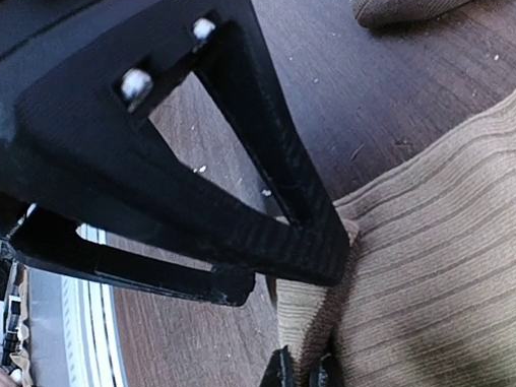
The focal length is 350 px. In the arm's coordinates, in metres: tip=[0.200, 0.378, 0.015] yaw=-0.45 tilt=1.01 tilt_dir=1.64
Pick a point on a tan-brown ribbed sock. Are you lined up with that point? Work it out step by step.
Tan-brown ribbed sock: at (478, 319)
Where the gripper would land if lowered vertically: (316, 361)
Gap right in the picture ~ 0.051 m
Gap up in the picture ~ 0.010 m
Picture right, in the arm's axes = (cos(yaw), sin(yaw)) = (cos(-0.45), sin(-0.45)) = (0.900, -0.435)
Picture up, in the arm's axes = (-sin(yaw), cos(yaw)) = (0.435, 0.900)
Move = gap right * picture right + gap up * picture up = 0.051 * (0.900, -0.435) + 0.010 * (0.435, 0.900) = (0.050, -0.013) m
New position = tip + move = (0.200, 0.378) + (0.050, -0.013) = (0.250, 0.365) m
Distance to move = sqrt(0.050**2 + (-0.013)**2) = 0.052 m
Lined up (within 0.02 m)? 0.052 >= 0.02, so no
